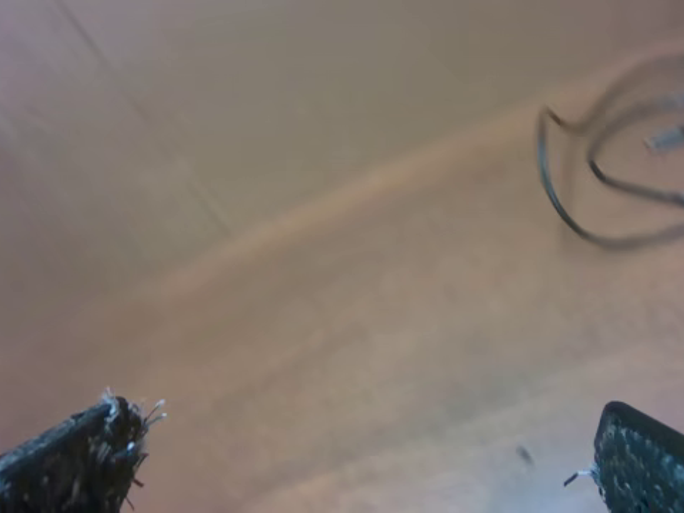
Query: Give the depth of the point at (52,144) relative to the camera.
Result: 53.9 cm.
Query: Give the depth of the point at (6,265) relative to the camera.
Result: 61.7 cm.
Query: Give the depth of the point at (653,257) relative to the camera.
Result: 32.1 cm.
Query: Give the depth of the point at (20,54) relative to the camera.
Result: 48.5 cm.
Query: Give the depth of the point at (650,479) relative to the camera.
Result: 7.5 cm.
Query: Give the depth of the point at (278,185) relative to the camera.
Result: 59.9 cm.
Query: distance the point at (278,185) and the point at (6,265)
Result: Best guess: 36.3 cm.
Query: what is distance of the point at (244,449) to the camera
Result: Roughly 36.1 cm.
